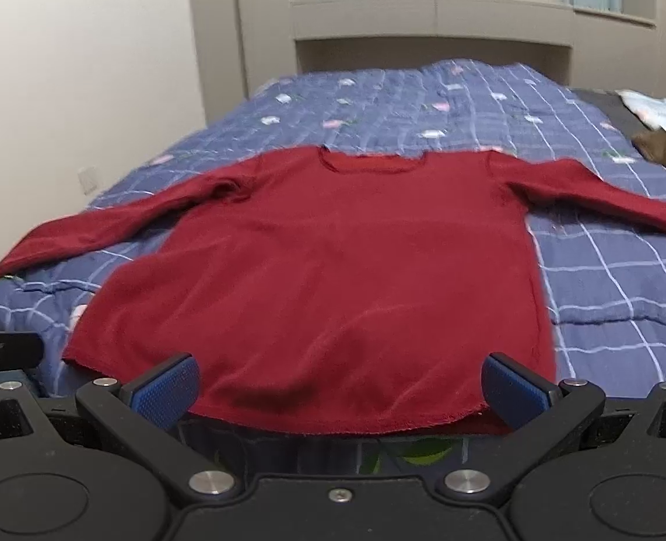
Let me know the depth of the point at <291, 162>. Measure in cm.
63.5
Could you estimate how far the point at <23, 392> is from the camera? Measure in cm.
7.3
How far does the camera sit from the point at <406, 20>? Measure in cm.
176.1
